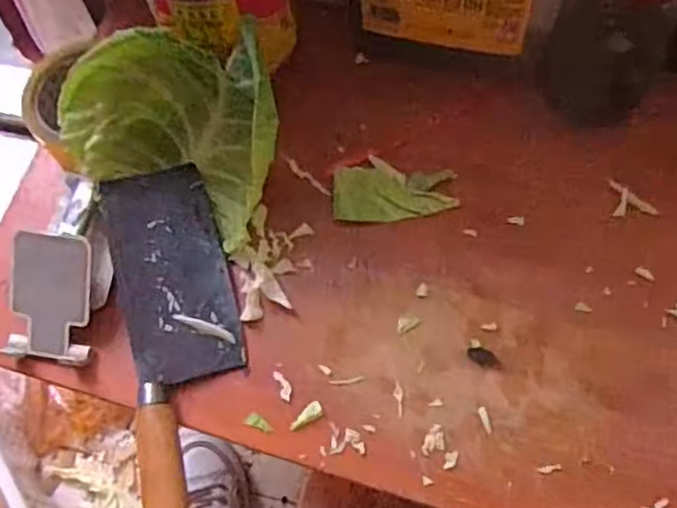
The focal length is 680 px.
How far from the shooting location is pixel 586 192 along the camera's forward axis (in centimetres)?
52.9

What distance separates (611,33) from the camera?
0.541 metres

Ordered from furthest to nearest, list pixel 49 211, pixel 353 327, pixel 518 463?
pixel 49 211, pixel 353 327, pixel 518 463

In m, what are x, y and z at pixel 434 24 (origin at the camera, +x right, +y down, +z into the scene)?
(0.073, -0.172, 0.538)

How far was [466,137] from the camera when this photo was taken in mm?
562

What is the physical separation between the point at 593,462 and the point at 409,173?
25.7 centimetres

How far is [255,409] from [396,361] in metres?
0.109

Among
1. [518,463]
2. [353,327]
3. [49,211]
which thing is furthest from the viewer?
[49,211]

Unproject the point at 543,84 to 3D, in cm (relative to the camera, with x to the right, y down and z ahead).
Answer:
(16.2, -13.2, 55.7)

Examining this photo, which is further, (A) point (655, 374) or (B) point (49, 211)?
(B) point (49, 211)

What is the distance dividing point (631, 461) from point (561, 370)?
7.6 cm

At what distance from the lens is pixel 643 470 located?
450mm

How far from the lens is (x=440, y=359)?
49.2 cm

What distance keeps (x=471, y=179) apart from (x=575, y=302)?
0.410 ft

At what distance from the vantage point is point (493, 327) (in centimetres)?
49.8

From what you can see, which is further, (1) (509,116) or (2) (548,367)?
(1) (509,116)

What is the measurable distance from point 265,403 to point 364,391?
0.073m

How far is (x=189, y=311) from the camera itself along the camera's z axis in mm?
511

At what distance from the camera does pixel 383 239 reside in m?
0.534

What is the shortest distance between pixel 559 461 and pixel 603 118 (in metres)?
0.266

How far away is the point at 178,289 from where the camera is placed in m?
0.516

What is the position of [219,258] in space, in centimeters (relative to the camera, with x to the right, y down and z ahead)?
(-9.3, 0.5, 53.2)
